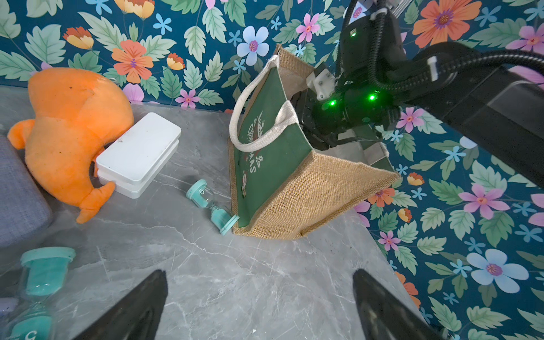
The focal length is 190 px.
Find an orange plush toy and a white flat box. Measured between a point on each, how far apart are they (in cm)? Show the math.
Orange plush toy: at (70, 129), depth ≈ 26.3 cm
White flat box: at (138, 153), depth ≈ 30.6 cm
Gap in the image plane ≈ 7.3 cm
Depth gap = 30.6 − 26.3 = 4.3 cm
Total distance = √(gap in the image plane² + depth gap²) = √(7.3² + 4.3²) = 8.5 cm
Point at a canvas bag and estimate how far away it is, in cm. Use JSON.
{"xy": [309, 188], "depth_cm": 28.0}
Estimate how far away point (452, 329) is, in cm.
50.9
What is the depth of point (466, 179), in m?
0.47
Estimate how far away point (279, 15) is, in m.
0.43
